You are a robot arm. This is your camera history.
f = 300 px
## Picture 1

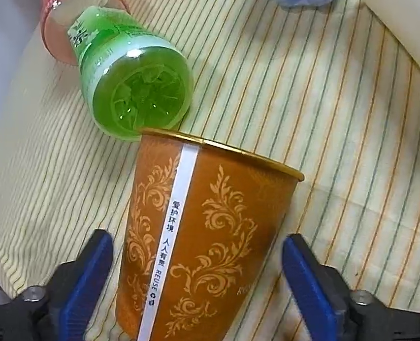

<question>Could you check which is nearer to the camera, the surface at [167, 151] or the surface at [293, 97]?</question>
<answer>the surface at [167, 151]</answer>
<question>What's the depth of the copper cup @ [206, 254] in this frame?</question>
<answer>10.1 centimetres</answer>
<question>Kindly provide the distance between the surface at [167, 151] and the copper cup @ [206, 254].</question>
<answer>3.8 centimetres</answer>
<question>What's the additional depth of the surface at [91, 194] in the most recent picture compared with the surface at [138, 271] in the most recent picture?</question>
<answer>11.1 centimetres</answer>
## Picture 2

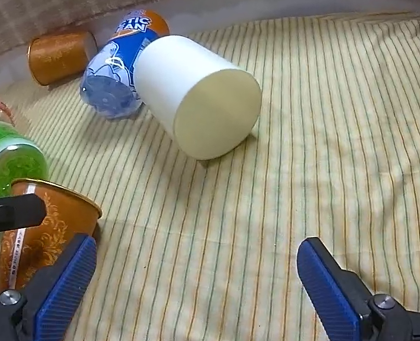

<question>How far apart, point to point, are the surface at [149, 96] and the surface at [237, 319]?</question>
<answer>16.9 centimetres</answer>
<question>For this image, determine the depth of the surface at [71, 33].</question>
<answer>35.1 centimetres</answer>
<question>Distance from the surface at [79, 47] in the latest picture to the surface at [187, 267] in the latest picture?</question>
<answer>30.4 centimetres</answer>
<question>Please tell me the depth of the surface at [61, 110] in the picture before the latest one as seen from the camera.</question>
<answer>27.9 centimetres</answer>
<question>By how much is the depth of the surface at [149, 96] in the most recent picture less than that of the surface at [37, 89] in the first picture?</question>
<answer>10.3 centimetres</answer>
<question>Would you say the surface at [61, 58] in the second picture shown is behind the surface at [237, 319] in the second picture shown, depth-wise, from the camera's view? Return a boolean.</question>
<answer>true</answer>
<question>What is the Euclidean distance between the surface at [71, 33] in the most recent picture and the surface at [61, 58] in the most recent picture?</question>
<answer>4.4 centimetres</answer>
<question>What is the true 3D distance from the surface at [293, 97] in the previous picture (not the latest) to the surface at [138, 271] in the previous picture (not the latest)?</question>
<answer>11.9 centimetres</answer>
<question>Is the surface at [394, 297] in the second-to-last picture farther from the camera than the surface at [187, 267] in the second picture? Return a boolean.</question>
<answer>false</answer>
